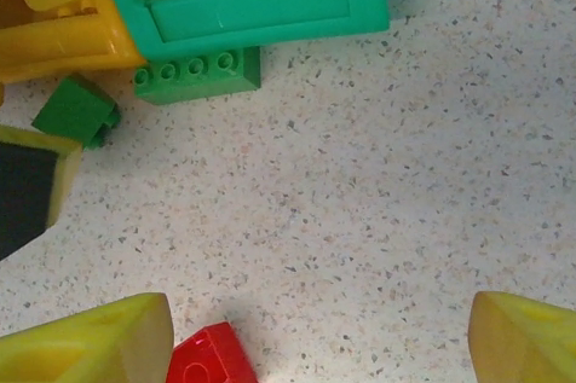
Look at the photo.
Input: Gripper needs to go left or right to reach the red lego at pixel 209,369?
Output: left
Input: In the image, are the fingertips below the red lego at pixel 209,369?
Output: no
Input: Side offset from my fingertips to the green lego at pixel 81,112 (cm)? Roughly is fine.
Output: left 12 cm
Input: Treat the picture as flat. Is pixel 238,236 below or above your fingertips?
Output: above
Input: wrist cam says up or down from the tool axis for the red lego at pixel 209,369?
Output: down
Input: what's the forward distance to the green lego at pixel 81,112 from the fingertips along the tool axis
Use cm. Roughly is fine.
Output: around 16 cm
